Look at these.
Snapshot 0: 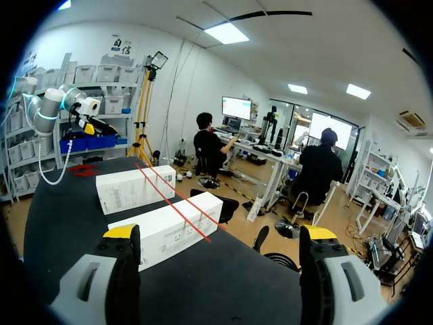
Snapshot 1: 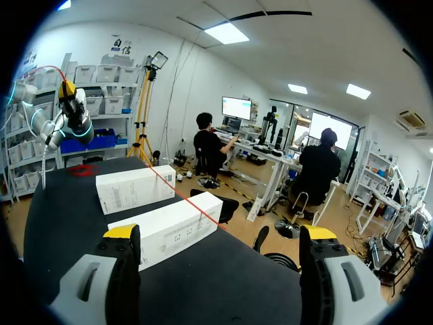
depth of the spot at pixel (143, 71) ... 1.8 metres
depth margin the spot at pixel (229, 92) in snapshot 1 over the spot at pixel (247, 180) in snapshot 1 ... 0.8 metres
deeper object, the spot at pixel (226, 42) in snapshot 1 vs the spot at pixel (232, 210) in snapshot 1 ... the spot at pixel (226, 42) in snapshot 1
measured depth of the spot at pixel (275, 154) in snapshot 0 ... 1.7 metres
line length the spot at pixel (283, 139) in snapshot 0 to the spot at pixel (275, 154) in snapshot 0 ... 4.3 metres
